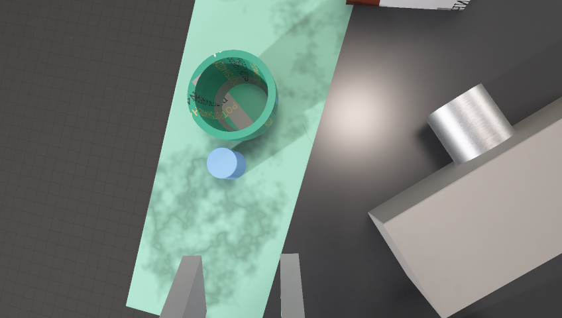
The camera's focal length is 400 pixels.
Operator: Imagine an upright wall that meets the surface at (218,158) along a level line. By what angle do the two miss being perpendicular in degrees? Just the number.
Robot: 0
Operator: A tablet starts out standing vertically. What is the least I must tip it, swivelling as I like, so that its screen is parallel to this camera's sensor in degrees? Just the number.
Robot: 81
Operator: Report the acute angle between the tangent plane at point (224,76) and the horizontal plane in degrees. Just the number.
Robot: 80
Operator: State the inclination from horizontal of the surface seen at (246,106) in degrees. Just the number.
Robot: 0
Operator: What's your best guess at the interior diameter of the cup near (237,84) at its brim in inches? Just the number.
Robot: 2
